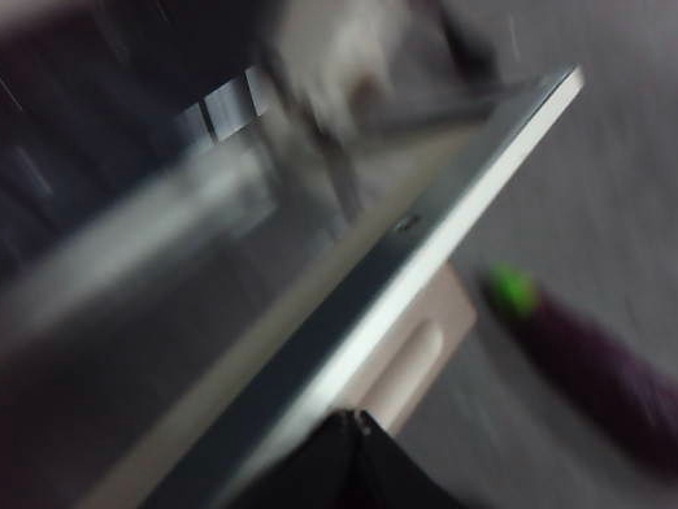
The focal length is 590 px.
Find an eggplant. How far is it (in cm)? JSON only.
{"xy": [657, 421], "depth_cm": 31.1}
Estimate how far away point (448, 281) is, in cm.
17.7
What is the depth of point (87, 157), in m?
0.305
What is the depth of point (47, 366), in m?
0.269
